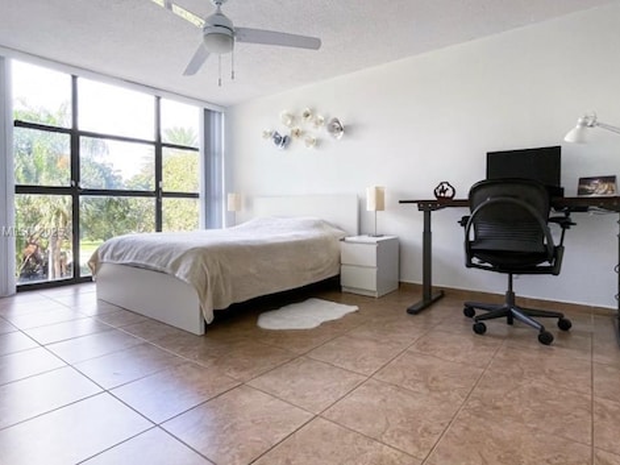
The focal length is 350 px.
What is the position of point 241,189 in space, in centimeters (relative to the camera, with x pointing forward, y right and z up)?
(558, -107, 68)

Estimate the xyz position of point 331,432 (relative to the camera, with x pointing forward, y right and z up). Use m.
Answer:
(1.38, 0.08, -0.78)

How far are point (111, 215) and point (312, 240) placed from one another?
9.12 ft

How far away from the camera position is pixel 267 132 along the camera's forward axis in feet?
16.6

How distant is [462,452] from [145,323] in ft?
7.78

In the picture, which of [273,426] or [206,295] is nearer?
[273,426]

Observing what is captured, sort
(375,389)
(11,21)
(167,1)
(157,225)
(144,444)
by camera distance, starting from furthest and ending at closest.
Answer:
(157,225), (11,21), (167,1), (375,389), (144,444)

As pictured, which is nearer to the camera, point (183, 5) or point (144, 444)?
point (144, 444)

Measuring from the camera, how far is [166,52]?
3.63 metres

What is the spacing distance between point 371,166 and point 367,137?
34cm

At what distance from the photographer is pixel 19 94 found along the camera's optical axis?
378 centimetres

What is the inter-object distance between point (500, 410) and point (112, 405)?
66.9 inches

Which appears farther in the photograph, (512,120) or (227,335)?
(512,120)

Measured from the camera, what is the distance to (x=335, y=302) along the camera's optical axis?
3.37 m

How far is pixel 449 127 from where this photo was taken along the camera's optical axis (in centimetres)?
351

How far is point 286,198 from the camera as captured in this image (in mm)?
4785

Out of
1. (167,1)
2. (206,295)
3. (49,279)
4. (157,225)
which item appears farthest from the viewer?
(157,225)

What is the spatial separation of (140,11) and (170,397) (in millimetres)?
2916

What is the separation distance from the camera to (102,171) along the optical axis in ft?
14.6

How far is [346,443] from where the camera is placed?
4.29ft

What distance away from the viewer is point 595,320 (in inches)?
106

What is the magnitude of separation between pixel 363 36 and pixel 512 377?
2.98 metres

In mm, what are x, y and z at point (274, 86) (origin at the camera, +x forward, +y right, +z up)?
(4646, -459, 1910)
